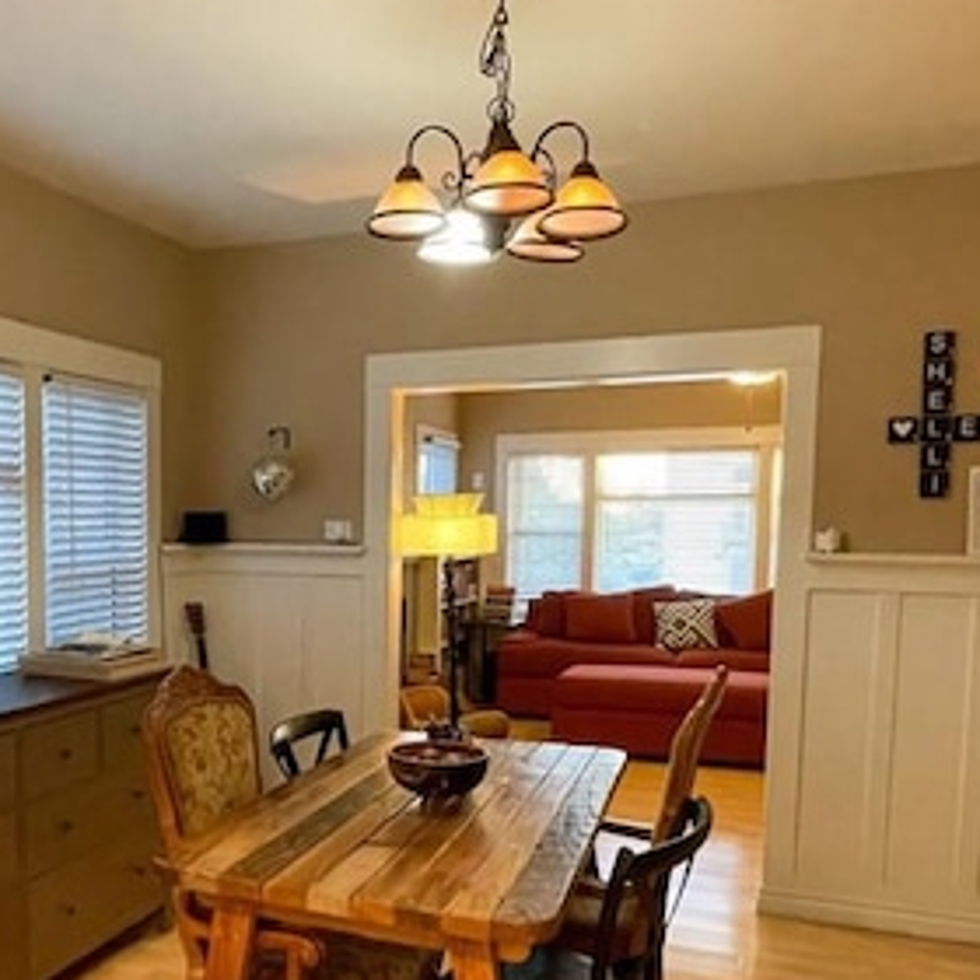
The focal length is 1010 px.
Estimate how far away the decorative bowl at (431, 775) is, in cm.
236.7
